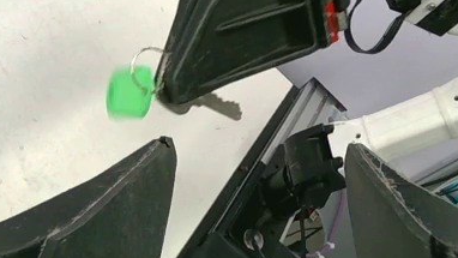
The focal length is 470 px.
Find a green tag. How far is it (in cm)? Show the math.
Location: (127, 100)
Edges: (130, 70), (130, 118)
Size in pixels = 118 − 70 = 48 px
Real size ≈ 1.9 cm
Depth = focal length × real size ÷ size in pixels = 470 × 1.9 ÷ 48 = 18.6 cm
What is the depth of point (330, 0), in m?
0.234
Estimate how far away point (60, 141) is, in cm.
53.0
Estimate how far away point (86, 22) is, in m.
0.647
